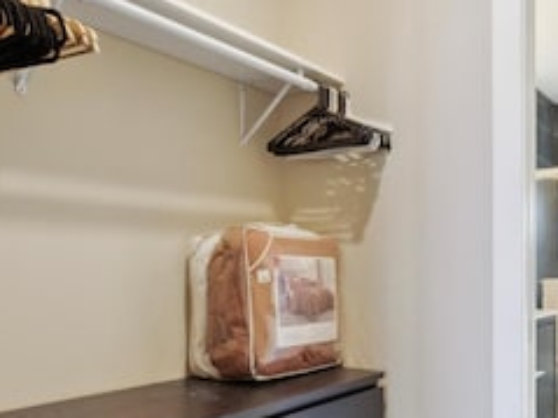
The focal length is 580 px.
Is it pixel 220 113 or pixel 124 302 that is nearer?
pixel 124 302

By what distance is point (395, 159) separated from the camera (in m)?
2.06

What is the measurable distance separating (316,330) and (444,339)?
430mm

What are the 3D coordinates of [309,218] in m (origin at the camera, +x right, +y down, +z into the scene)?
(0.13, 0.05, 2.27)

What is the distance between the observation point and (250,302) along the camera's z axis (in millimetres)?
1735

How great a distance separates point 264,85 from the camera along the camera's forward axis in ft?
7.30

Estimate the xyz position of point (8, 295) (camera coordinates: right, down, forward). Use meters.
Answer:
(-0.67, 0.23, 1.52)

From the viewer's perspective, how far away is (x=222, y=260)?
5.93 feet

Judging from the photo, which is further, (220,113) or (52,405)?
(220,113)

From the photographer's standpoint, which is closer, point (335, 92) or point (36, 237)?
point (36, 237)

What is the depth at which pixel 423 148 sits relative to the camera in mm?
1995

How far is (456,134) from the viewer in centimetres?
192

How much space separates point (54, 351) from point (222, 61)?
1037 mm

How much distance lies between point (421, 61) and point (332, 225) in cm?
65

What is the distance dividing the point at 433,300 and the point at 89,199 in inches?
44.1

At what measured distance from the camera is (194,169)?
202 cm

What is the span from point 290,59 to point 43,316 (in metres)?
1.10

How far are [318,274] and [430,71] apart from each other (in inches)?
31.0

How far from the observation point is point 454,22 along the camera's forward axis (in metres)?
1.97

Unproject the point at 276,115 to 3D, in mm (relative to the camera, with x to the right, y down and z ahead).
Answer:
(2, -348, 2338)

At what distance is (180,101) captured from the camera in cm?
199
